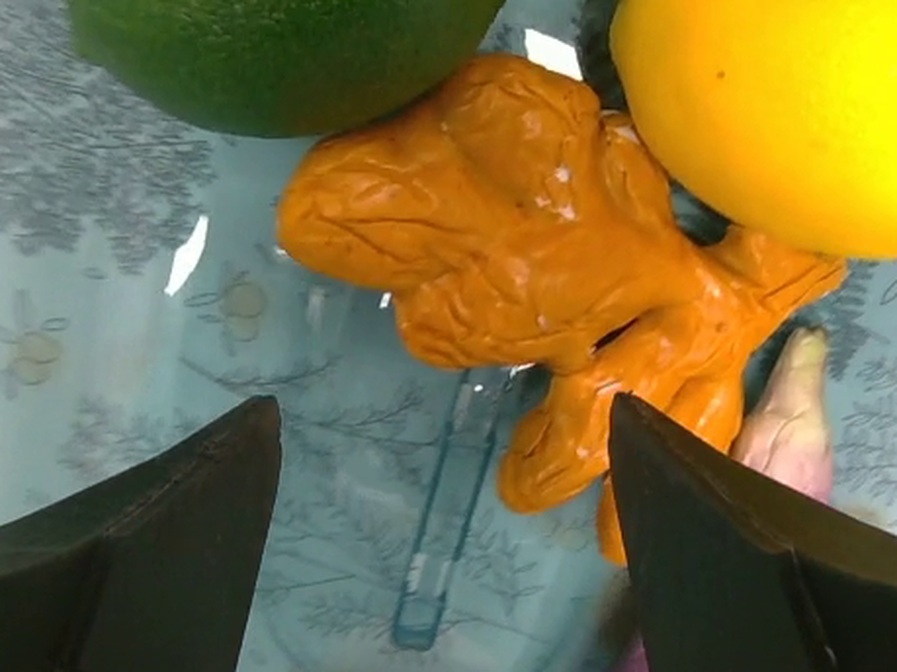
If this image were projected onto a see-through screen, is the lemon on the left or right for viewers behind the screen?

left

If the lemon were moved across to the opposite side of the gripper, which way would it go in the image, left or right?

left

